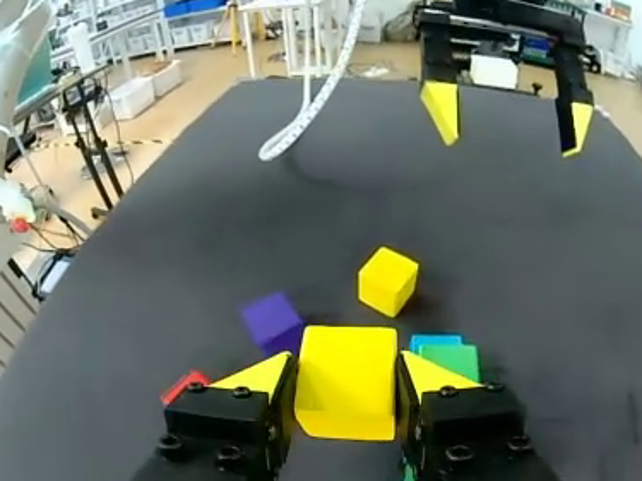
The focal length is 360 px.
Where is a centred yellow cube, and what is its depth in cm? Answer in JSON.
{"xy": [387, 276], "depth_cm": 23.6}
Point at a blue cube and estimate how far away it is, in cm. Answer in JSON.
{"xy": [273, 322], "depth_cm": 20.9}
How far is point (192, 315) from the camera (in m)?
0.245
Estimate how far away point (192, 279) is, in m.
0.270
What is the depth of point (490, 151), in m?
0.409
